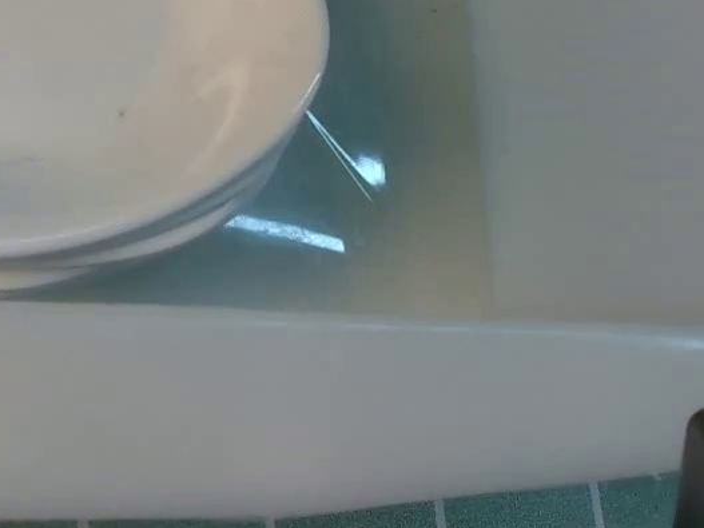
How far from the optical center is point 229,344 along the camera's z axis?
17.8cm

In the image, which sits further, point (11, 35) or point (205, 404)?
point (11, 35)

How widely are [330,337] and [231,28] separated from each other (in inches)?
4.68

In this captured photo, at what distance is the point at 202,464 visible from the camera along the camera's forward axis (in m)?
0.173

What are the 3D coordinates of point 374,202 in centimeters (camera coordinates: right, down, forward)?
(0.6, -1.8, 34.4)

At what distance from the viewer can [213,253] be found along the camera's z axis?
0.324 meters

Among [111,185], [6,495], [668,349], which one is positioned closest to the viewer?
[6,495]

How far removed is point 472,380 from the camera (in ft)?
0.620

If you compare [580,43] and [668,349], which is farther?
[580,43]

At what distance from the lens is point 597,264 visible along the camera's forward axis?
0.309 m

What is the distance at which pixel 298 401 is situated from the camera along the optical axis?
179 mm

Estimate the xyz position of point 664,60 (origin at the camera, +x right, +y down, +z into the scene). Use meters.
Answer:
(0.073, -0.048, 0.284)

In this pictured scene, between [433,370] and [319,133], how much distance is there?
167mm

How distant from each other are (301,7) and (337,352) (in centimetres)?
11.2

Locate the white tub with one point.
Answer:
(122, 405)

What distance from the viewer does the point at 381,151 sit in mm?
349

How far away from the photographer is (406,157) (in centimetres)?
35.2

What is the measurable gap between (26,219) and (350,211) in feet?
0.376
